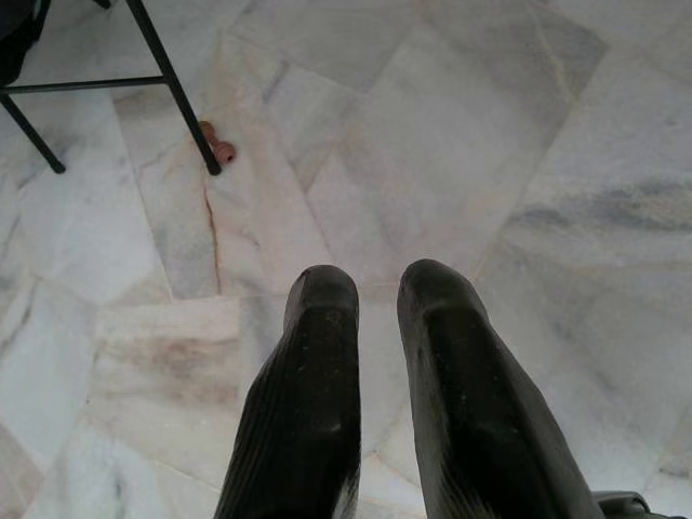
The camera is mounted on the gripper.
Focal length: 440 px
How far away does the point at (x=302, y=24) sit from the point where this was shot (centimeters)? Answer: 85.7 cm.
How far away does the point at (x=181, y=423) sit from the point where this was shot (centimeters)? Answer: 75.4 cm.
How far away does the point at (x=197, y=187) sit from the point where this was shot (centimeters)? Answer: 84.4 cm.
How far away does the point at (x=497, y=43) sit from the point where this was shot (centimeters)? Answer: 75.8 cm.
